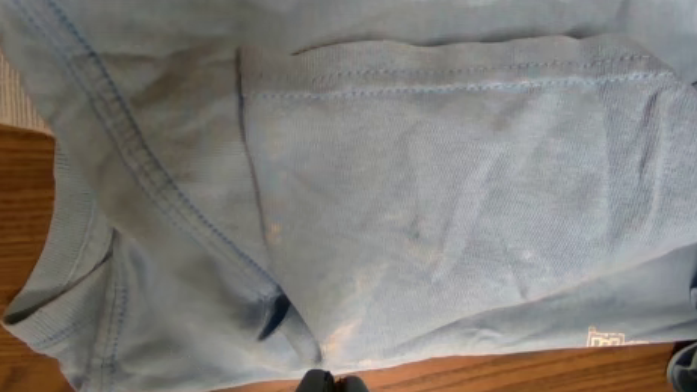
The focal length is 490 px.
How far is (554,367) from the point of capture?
24.9cm

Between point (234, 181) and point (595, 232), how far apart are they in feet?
0.411

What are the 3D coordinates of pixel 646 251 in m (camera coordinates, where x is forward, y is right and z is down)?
(0.180, 0.109, 0.020)

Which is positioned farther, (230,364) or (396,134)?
(230,364)

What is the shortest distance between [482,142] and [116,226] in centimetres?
13.1

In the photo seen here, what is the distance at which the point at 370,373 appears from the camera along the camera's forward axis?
234 millimetres

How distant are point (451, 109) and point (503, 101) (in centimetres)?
1.7

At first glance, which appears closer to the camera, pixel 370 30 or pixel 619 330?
pixel 370 30

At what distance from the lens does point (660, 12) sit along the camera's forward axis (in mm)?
177

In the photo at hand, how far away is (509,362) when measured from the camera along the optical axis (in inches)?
9.58

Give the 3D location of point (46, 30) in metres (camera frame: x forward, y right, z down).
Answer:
(0.151, -0.094, -0.051)

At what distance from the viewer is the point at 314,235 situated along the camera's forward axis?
0.172 m

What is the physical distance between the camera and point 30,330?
0.621ft

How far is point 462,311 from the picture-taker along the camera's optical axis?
0.618 ft

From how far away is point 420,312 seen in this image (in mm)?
188

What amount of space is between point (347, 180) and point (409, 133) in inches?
0.99

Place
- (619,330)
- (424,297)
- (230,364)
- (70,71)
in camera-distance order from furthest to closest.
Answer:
(619,330) → (230,364) → (424,297) → (70,71)

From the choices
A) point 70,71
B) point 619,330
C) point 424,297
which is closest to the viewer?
point 70,71

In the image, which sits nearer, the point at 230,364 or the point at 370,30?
the point at 370,30

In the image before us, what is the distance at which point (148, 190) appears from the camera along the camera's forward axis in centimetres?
16.9

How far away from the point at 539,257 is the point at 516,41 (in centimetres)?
7.4

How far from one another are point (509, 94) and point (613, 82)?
3.2 centimetres

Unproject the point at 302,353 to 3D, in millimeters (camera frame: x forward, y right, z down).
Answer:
(202, -19, 66)
